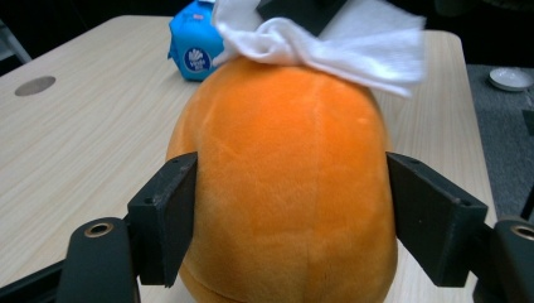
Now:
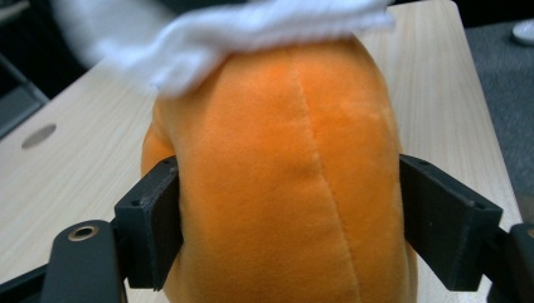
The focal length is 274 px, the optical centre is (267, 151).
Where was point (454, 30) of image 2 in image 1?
[456, 62]
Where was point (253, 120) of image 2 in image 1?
[341, 102]
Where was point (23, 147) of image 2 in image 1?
[16, 94]
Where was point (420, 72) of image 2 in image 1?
[425, 93]
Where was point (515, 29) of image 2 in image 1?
[492, 73]
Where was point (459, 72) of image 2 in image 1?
[458, 100]
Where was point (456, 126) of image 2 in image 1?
[452, 145]
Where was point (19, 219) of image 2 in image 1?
[16, 165]
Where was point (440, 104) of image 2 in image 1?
[440, 124]
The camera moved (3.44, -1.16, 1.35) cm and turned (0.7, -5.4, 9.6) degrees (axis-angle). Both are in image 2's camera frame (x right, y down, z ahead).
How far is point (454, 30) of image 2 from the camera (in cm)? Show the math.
Match in image 1: (456, 62)
Lens distortion: small
With the camera's turn undone = (456, 62) rotated by (-0.7, 5.4, -9.6) degrees = (477, 25)
Disparity in x = 477 - 454 = 23 px
Pixels from centre = 477 - 267 = 210 px
Depth = (focal length × move right - pixels from centre × move ahead) / disparity = (274 × 3.44 - 210 × 1.35) / 23 = (942.56 - 283.5) / 23 = 659.06 / 23 = 28.7 cm
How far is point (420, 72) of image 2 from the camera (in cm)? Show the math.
Match in image 1: (425, 93)
Lens distortion: small
With the camera's turn undone = (425, 93) rotated by (-0.7, 5.4, -9.6) degrees = (448, 64)
Disparity in x = 448 - 420 = 28 px
Pixels from centre = 448 - 267 = 181 px
Depth = (focal length × move right - pixels from centre × move ahead) / disparity = (274 × 3.44 - 181 × 1.35) / 28 = (942.56 - 244.35) / 28 = 698.21 / 28 = 24.9 cm
